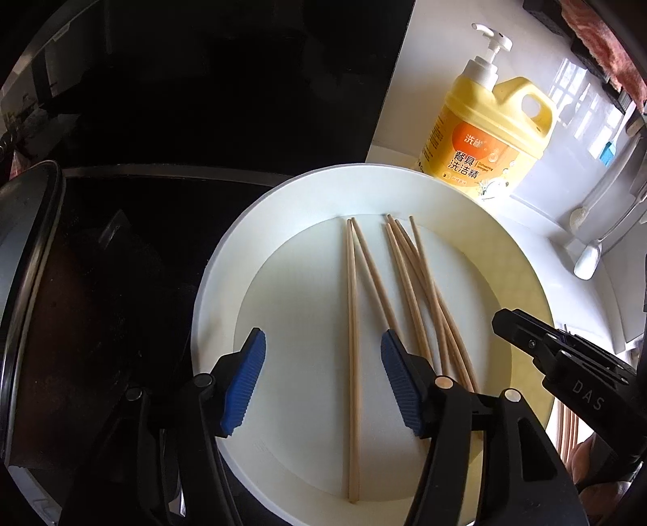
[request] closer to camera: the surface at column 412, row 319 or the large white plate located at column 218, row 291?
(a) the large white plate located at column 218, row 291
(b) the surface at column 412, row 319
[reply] a
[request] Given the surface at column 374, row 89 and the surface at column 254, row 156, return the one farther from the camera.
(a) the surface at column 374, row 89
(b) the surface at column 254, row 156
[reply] b
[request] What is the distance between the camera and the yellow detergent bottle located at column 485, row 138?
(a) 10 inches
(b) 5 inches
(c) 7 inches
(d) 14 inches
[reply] c
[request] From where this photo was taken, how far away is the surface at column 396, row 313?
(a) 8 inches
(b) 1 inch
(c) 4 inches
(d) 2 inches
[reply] a
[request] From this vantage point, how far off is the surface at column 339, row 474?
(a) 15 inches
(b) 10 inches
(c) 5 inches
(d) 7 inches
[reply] c
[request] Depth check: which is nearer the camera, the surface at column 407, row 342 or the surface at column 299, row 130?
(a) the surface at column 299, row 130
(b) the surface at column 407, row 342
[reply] b
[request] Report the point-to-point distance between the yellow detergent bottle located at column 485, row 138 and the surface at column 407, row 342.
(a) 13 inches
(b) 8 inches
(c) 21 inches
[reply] b
